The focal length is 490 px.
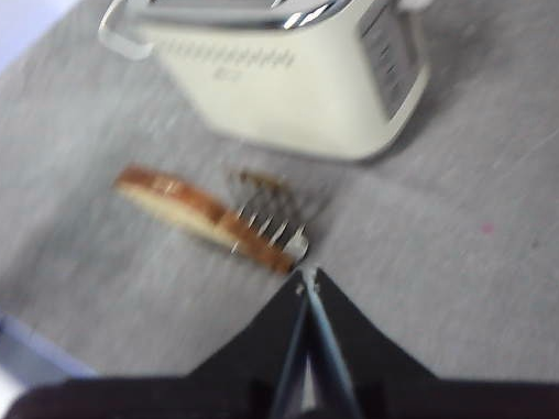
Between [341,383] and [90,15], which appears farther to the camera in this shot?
[90,15]

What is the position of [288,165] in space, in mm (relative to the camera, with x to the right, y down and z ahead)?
(10, -47, 522)

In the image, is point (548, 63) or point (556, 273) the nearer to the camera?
point (556, 273)

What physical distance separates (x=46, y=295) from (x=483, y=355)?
1.429 ft

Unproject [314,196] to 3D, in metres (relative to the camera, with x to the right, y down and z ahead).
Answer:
(0.034, -0.013, 0.485)

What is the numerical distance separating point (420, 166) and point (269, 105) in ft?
0.502

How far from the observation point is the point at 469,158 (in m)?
0.438

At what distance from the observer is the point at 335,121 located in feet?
1.412

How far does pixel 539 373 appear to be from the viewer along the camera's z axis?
323 millimetres

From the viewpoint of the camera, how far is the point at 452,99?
485 mm

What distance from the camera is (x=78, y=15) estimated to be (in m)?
0.971

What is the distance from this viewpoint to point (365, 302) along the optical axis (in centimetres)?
39.9

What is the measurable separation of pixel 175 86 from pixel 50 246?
265mm

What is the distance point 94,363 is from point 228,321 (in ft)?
0.437

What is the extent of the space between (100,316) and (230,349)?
44.8 cm

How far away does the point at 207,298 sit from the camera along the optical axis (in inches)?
18.25

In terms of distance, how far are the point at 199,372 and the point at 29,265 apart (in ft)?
1.868

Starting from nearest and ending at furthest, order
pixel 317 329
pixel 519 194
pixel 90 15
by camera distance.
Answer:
pixel 317 329 < pixel 519 194 < pixel 90 15

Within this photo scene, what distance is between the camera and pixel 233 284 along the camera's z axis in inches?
18.15

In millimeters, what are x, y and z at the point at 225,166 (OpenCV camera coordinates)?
(-61, -48, 559)

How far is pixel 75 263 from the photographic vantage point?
558 mm

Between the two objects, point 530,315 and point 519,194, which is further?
point 519,194

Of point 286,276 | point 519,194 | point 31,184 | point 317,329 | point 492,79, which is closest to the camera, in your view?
point 317,329
